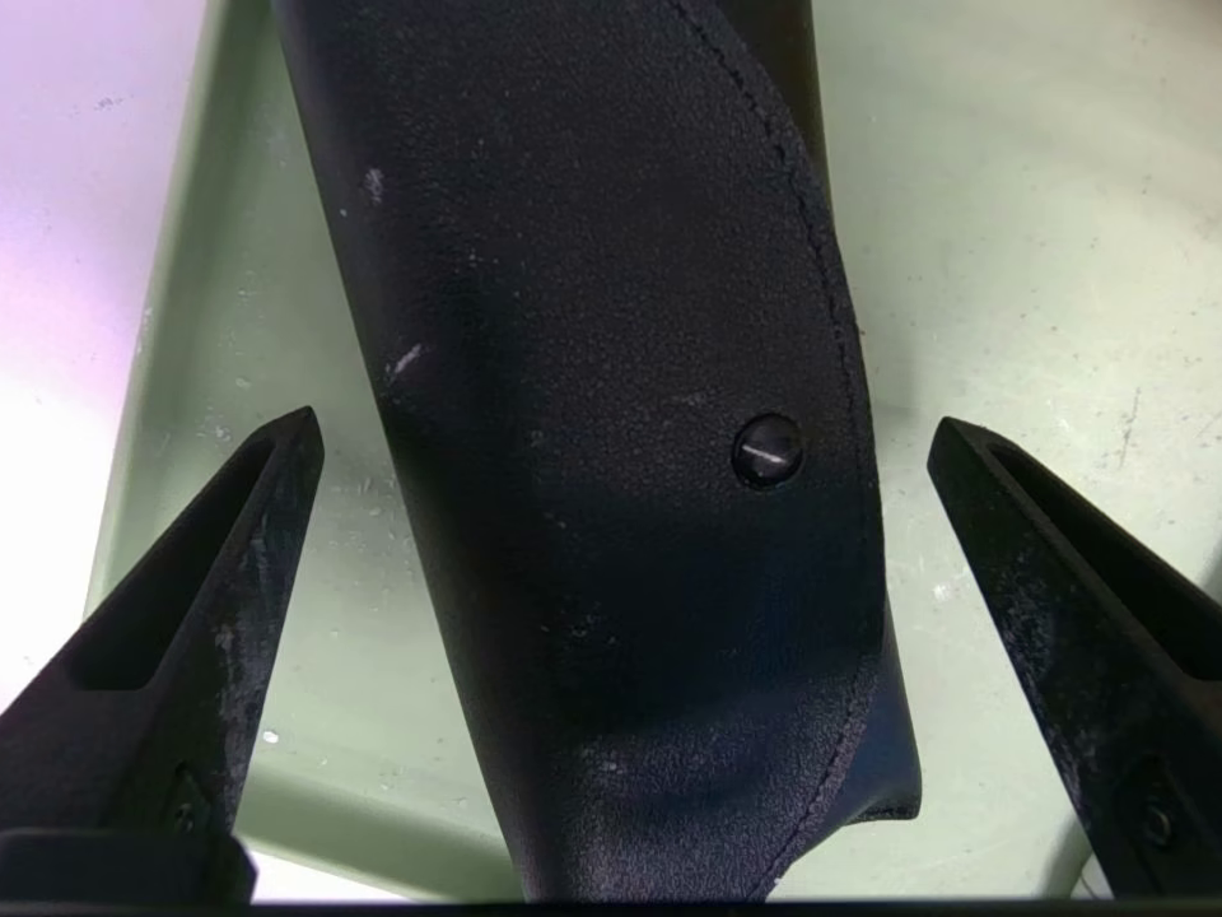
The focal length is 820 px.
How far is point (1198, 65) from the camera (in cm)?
12.4
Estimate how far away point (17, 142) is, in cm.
13.3
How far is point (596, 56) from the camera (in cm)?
9.4
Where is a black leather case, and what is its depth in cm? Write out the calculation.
Location: (612, 420)
Endpoints: (396, 468), (867, 395)
Apparent span = √((867 − 396)² + (468 − 395)²) = 477 px
True span ≈ 6.4 cm
Distance = focal length × true span / apparent span = 820 × 6.4 / 477 = 11.0 cm
